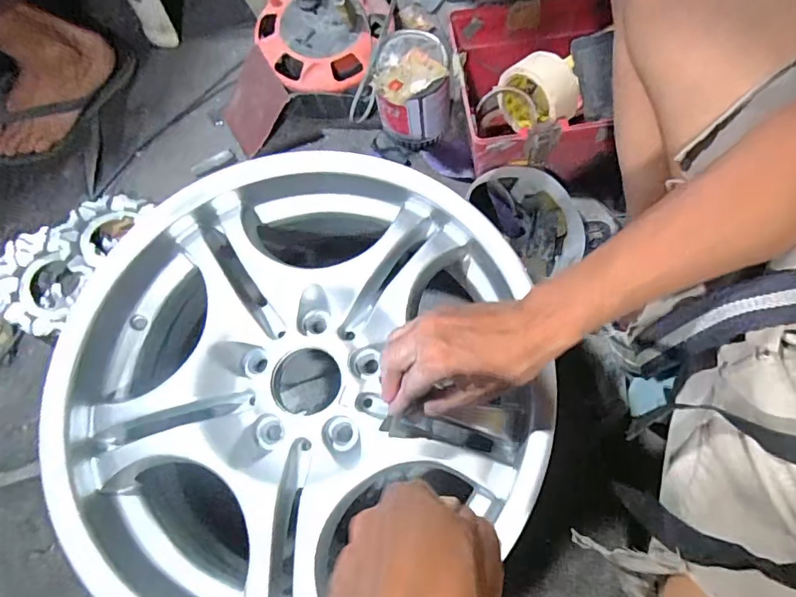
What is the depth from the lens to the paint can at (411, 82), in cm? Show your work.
Edges: (412, 29), (410, 148)
Physical size parallel to the image plane ≈ 16.7 cm
Size in the image = √((412 - 410)² + (148 - 29)²) = 119 px
Focal length ≈ 500 px
Depth = focal length · physical size / size in the image = 500 · 16.7 / 119 = 70.2 cm
